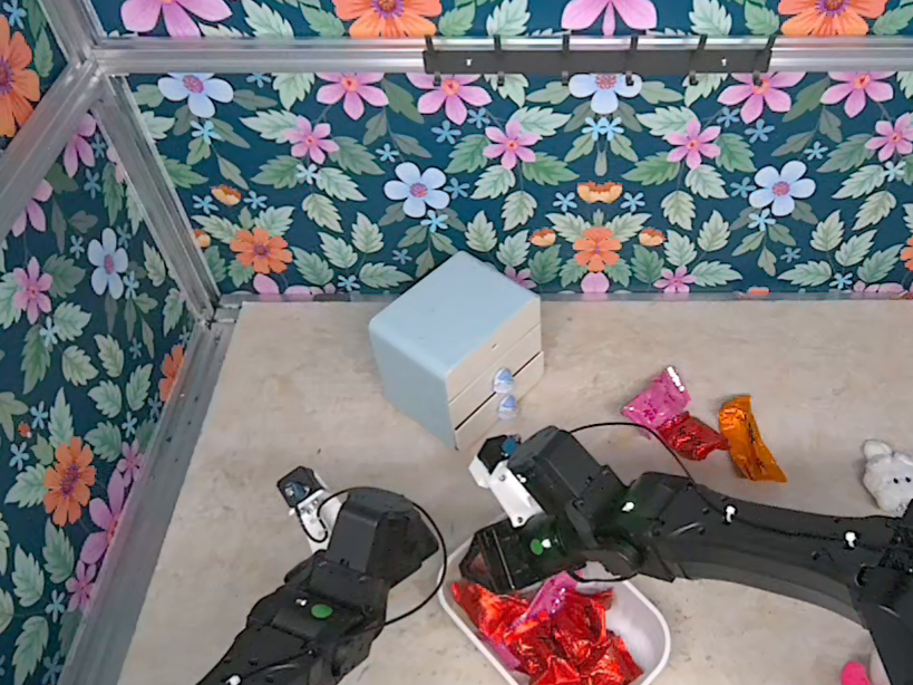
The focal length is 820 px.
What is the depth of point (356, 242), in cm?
118.7
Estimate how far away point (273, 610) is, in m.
0.617
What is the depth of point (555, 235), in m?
1.185
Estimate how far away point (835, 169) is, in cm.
109.5
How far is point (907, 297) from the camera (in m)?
1.252
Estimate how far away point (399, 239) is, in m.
1.191
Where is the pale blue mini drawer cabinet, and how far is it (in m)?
(463, 344), 0.969 m
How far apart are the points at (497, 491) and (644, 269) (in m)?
0.540
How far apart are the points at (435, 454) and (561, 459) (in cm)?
39.2
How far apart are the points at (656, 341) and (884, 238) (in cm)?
36.3
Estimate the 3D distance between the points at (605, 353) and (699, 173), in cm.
27.7
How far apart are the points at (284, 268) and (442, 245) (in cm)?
24.3
